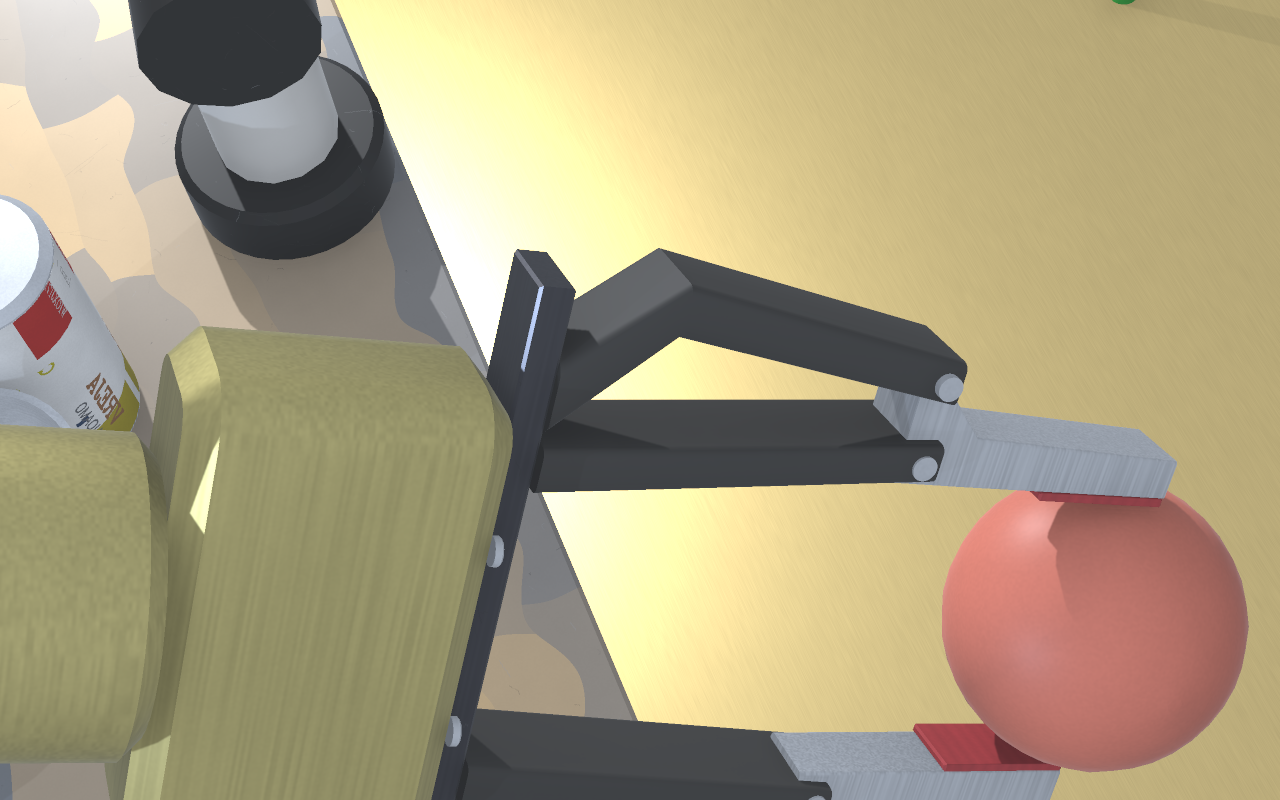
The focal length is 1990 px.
In camera coordinates, the surface at (75, 323) has a depth of 77.2 cm.
For the ball at (1094, 628) versus the surface at (534, 522), the deeper object is the surface at (534, 522).
The surface at (811, 567) appears at a camera distance of 161.6 cm.
In the depth comparison of the surface at (1265, 740) and the surface at (134, 405), the closer one is the surface at (134, 405).
The estimated depth of the surface at (803, 755) from the camera is 36.8 cm.
The distance between the camera and the surface at (981, 508) comes out to 163.1 cm.
